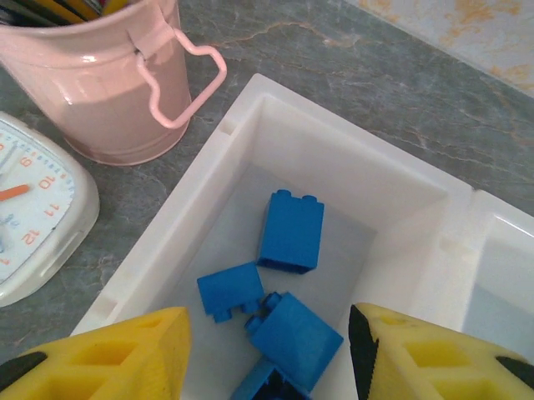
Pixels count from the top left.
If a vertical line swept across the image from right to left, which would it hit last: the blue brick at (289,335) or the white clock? the white clock
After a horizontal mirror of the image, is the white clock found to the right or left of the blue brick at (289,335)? right
